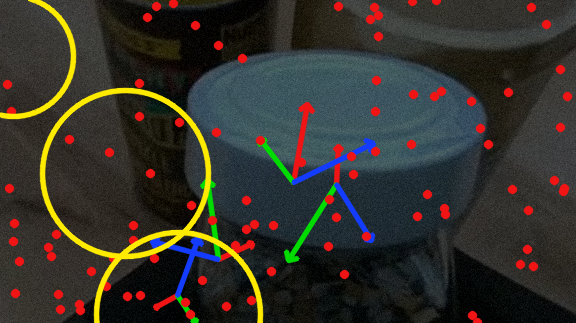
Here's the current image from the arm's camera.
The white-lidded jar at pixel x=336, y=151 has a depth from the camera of 0.07 metres.
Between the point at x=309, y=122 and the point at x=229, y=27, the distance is 0.07 metres.
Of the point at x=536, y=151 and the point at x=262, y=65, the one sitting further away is the point at x=536, y=151.
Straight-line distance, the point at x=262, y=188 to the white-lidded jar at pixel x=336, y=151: 0.01 metres.
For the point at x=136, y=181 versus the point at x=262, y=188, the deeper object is the point at x=136, y=181.
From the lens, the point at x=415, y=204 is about 0.07 metres away.
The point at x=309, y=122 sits 0.07 metres from the camera.
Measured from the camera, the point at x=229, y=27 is 0.13 metres away.
